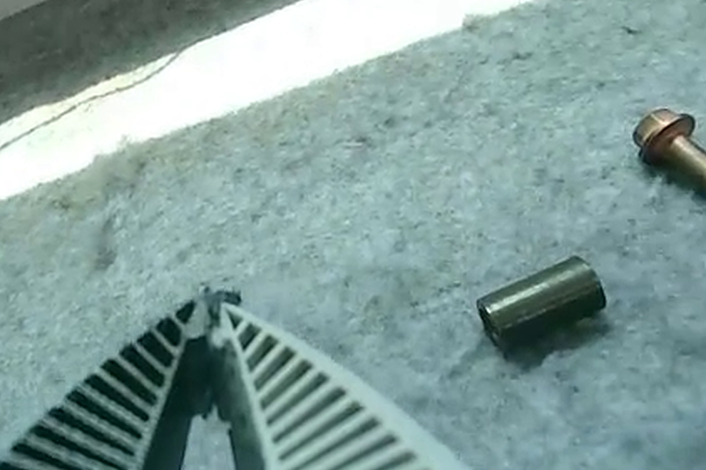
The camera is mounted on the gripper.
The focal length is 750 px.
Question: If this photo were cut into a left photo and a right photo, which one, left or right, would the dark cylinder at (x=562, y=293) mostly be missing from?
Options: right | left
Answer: left

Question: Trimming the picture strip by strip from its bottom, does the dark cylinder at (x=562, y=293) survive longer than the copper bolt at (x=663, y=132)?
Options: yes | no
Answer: no

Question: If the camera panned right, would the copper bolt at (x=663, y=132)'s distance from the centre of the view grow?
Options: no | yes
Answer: no

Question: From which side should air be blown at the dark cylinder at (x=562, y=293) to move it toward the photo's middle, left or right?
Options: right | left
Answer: right

